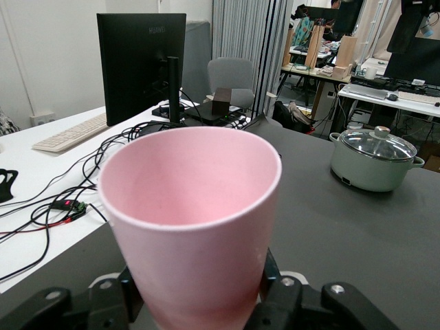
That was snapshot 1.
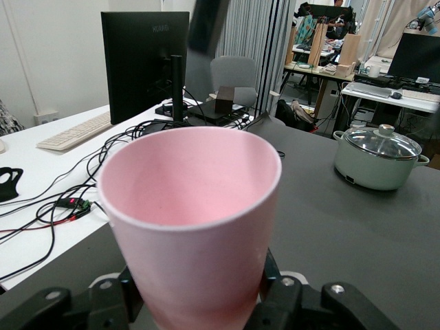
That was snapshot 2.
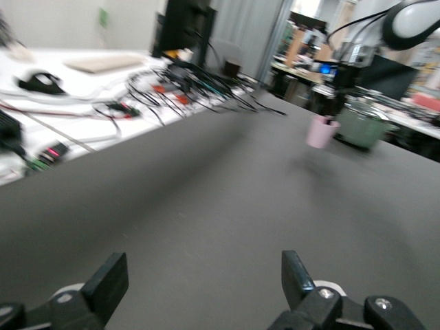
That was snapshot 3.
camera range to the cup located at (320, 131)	934 millimeters.
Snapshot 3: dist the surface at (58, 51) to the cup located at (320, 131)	1110 millimeters.
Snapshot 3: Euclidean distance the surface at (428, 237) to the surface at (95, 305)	789 millimeters.
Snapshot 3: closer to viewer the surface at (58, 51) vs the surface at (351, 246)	The surface at (351, 246).
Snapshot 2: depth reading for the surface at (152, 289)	99 millimeters.
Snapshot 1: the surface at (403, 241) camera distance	716 millimeters.
